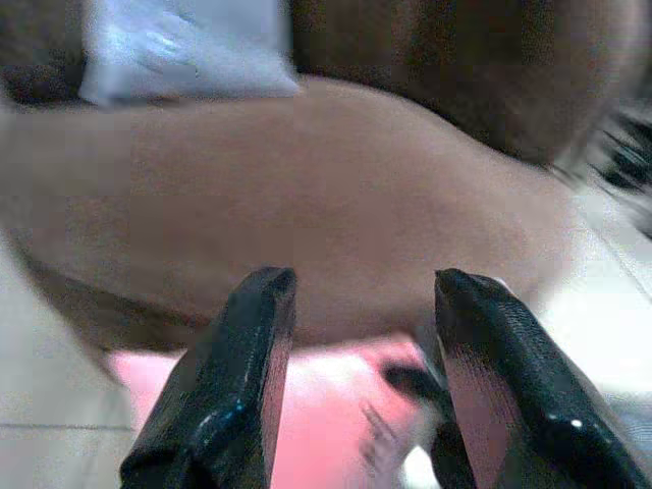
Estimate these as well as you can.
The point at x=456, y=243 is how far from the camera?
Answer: around 17.2 inches
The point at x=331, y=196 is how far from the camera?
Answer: around 17.3 inches
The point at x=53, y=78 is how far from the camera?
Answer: around 20.2 inches
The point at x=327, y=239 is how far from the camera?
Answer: around 16.0 inches
